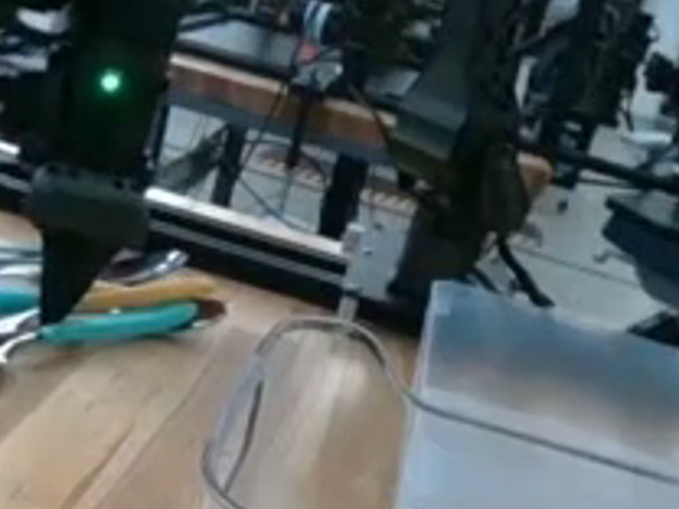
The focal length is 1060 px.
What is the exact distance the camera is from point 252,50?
2011 mm

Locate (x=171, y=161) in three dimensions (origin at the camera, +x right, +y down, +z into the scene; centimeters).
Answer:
(-34.4, -18.5, 218.6)

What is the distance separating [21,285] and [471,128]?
30.0cm

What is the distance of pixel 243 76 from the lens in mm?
1849

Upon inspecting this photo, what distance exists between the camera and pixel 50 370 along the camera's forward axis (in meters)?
0.549

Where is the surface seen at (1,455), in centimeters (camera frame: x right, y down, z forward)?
(-14.8, 8.8, 45.4)

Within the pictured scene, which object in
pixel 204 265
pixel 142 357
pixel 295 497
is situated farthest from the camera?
pixel 204 265

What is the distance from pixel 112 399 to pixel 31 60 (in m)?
0.171

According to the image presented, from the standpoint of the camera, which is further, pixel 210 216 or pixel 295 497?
pixel 210 216

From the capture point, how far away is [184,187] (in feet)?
7.497

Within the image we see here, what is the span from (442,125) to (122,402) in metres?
0.294

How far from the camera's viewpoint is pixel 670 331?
74.7 cm

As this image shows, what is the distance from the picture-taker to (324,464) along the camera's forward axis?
52.7cm

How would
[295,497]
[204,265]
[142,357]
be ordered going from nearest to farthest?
[295,497]
[142,357]
[204,265]

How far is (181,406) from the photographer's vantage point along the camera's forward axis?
1.809 feet

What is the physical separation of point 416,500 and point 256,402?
0.395ft

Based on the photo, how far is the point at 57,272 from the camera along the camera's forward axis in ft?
1.792

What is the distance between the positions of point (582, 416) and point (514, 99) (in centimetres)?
22.1

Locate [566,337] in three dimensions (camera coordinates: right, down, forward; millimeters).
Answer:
(142, 53, 665)

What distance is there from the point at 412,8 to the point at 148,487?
61.79 inches

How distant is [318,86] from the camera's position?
6.159 feet

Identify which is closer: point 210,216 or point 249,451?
point 249,451
